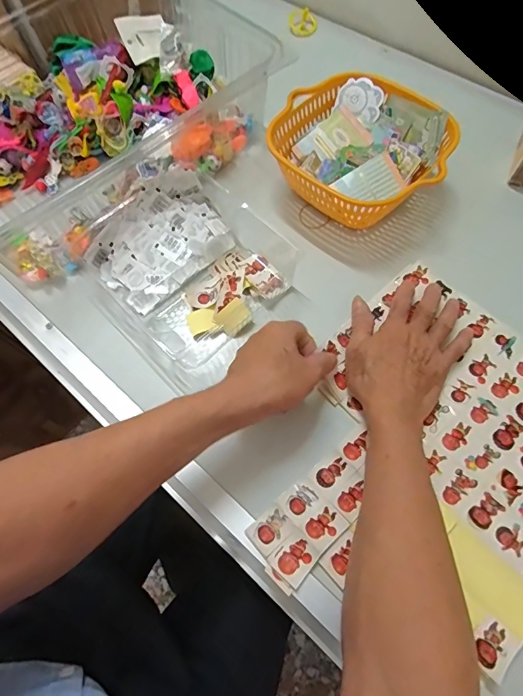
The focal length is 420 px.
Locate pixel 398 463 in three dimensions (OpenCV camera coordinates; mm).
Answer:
(111, 93, 338)

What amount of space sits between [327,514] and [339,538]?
0.023 metres

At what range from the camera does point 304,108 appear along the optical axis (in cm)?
55.1

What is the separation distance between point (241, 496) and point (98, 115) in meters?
0.544

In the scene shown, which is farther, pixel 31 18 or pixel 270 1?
pixel 270 1

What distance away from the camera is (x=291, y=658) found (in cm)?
50.8

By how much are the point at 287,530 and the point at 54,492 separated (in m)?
0.214

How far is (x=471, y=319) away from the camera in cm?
47.9

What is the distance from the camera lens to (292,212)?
564 millimetres

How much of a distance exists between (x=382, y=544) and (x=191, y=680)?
31.3 cm

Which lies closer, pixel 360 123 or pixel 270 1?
pixel 360 123

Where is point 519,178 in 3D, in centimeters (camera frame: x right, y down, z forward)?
(34.5, -22.7, 55.7)

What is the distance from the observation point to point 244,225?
532mm

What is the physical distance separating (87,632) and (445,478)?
0.406 metres

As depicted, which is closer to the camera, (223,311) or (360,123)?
(223,311)

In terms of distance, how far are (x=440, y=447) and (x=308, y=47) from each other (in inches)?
28.11

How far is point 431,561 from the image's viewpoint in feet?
0.902

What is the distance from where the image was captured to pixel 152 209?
1.703ft

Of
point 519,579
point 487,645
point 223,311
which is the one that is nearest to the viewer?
point 487,645

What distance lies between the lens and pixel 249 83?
1.623 ft

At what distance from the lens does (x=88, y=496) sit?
10.79 inches

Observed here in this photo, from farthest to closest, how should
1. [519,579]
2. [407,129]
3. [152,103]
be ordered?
[152,103] → [407,129] → [519,579]

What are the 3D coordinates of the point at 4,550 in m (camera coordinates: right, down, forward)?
(-0.154, 0.122, 0.250)
